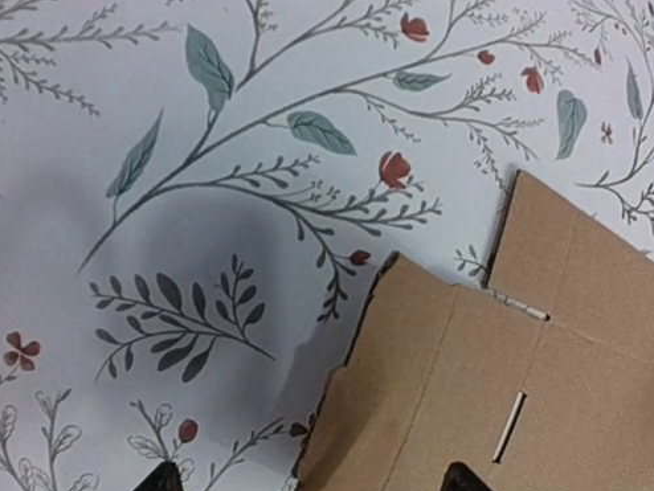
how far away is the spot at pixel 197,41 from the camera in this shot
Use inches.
4.9
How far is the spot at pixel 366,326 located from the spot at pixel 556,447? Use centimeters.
11.6
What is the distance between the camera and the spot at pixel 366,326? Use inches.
5.5
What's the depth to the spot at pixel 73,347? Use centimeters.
11.4
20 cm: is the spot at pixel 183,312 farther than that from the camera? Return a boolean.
False
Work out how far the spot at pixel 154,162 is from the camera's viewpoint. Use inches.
4.8
